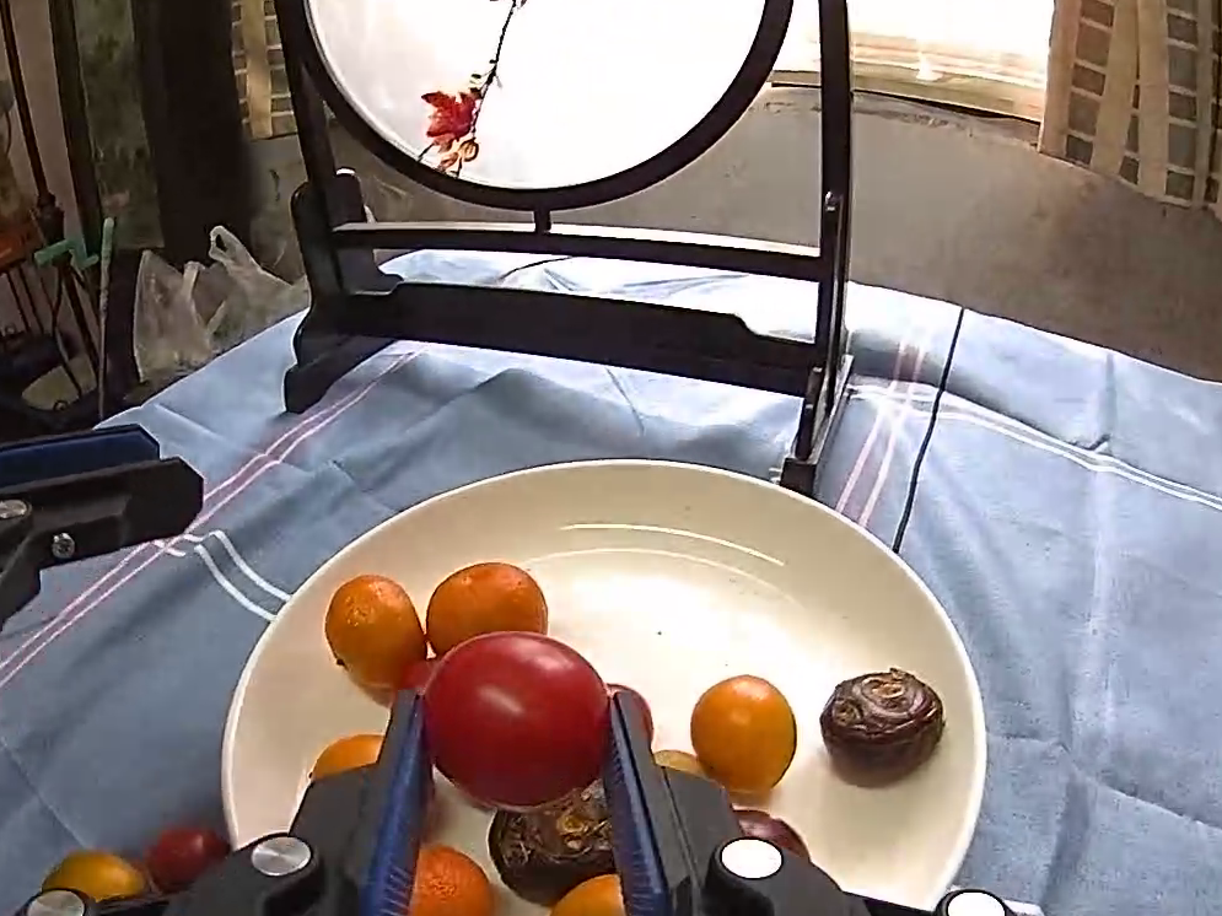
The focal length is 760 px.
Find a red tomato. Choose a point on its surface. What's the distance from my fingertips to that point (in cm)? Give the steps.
Where the fingertips would meet: pixel (524, 731), depth ≈ 12.9 cm
Red tomato: pixel (516, 717), depth ≈ 10.7 cm
Forward = object depth - fingertip depth = 10.7 - 12.9 = -2.2 cm
Right of the fingertips ≈ -0.1 cm
Down from the fingertips ≈ -0.8 cm
Distance = sqrt(forward^2 + right^2 + down^2) = sqrt((-2.2)^2 + (-0.1)^2 + (-0.8)^2) = 2.3 cm
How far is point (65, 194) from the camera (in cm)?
167.8
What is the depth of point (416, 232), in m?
0.46
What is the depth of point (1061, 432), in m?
0.38
